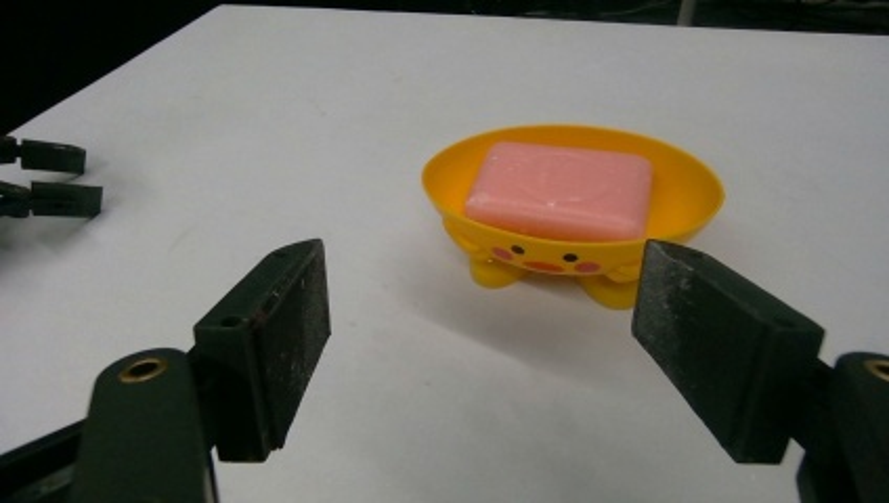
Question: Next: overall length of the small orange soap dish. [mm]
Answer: 116 millimetres

